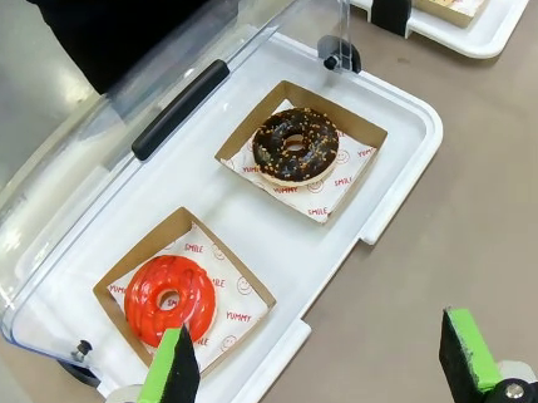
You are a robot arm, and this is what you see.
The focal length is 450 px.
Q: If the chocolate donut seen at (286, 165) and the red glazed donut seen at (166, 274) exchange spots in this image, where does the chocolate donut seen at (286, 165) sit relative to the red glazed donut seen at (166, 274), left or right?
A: left
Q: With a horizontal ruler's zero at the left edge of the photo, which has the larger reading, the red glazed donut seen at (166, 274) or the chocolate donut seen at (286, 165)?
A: the chocolate donut
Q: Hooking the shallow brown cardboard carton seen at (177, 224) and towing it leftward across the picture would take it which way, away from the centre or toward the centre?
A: away from the centre
